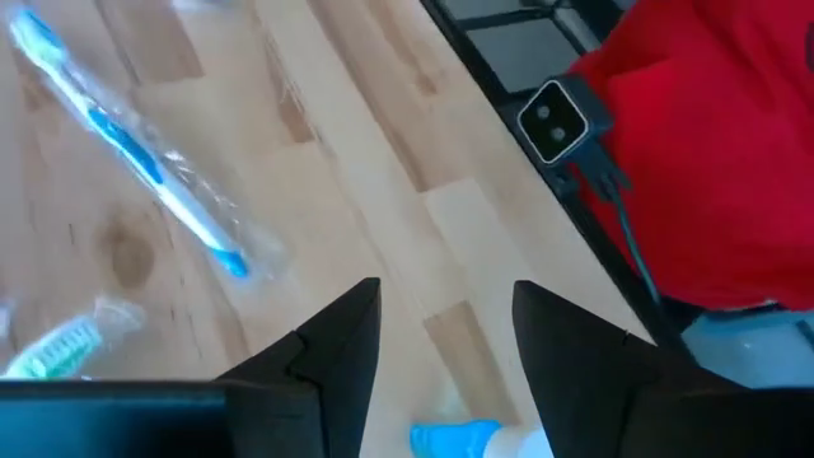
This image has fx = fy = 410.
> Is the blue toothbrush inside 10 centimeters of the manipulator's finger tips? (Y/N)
N
